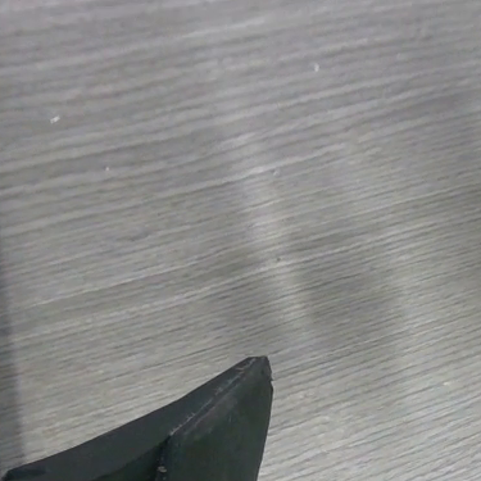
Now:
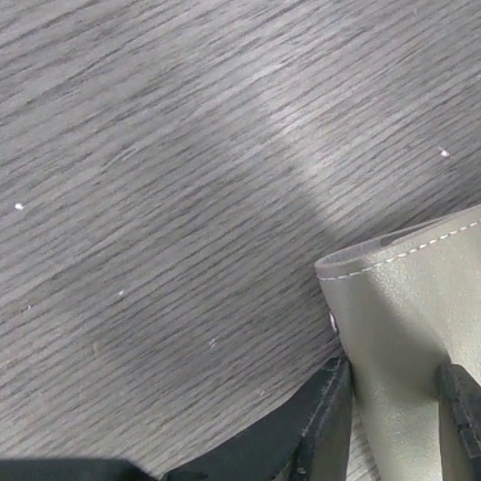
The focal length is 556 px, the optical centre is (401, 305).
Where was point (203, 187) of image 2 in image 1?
out of view
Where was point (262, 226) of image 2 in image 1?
out of view
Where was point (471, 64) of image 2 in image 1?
out of view
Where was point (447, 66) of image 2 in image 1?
out of view
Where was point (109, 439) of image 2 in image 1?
out of view
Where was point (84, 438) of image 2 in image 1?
out of view
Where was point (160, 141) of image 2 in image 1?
out of view
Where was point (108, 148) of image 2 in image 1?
out of view
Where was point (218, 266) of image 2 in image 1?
out of view
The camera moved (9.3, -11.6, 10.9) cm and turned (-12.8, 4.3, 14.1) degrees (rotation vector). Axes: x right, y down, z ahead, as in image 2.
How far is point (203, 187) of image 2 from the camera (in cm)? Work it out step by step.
Match in image 1: out of view, so can't triangulate
Depth ~ 12.6 cm
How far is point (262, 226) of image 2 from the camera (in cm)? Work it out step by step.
Match in image 1: out of view, so can't triangulate
Depth ~ 13.4 cm
